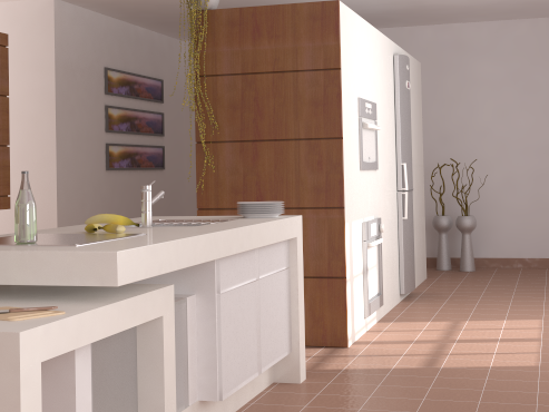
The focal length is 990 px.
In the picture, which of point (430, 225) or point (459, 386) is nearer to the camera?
point (459, 386)

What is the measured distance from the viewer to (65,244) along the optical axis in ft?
10.0

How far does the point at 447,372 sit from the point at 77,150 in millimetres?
4475

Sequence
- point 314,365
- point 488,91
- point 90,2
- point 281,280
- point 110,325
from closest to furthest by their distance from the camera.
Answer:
point 110,325 < point 281,280 < point 314,365 < point 90,2 < point 488,91

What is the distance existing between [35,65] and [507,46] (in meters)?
4.76

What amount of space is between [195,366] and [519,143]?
690 centimetres

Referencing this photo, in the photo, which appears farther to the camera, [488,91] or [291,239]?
[488,91]

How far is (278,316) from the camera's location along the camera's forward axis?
15.0ft

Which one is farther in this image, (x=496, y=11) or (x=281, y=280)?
(x=496, y=11)

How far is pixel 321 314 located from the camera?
18.9ft

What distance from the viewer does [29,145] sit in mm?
8147

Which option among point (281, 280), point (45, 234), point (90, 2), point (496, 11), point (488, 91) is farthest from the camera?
point (488, 91)

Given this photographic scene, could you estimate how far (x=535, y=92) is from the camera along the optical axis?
391 inches

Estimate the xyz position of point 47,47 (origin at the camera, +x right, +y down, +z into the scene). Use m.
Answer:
(-1.89, -1.32, 8.07)

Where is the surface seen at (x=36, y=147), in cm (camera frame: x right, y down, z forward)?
(-198, -49, 813)

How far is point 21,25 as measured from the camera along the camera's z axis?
8124 mm

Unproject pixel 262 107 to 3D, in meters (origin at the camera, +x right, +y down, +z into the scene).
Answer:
(-0.07, -0.58, 5.81)

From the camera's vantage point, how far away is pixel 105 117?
8.98 m

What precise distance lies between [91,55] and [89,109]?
497 mm

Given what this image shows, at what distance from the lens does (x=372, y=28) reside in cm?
673

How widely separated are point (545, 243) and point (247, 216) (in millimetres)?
6019

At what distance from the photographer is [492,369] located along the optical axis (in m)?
5.08

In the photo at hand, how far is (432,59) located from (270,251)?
20.4ft
